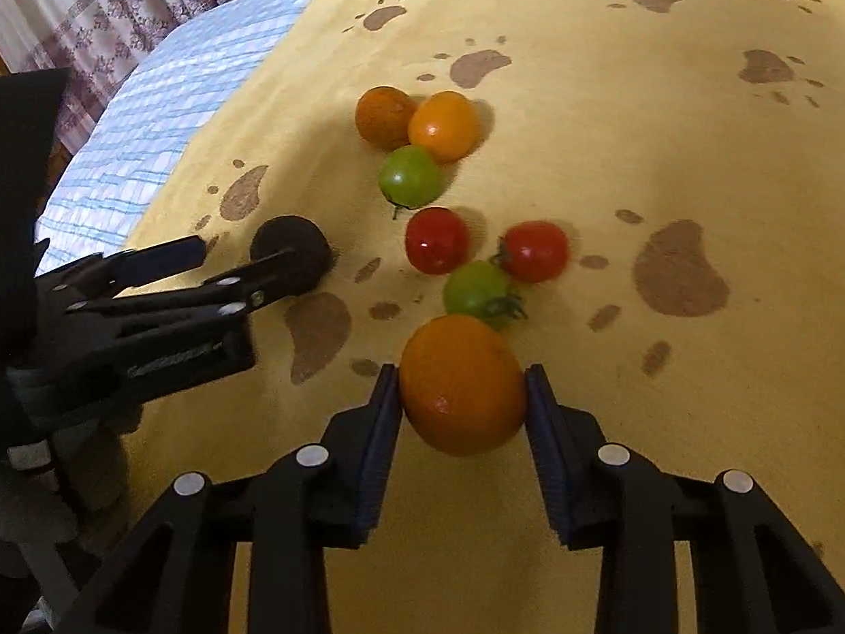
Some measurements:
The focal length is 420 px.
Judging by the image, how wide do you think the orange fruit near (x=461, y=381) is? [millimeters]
33 millimetres

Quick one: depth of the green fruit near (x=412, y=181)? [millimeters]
186 millimetres

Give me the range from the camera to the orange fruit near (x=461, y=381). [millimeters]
105 millimetres

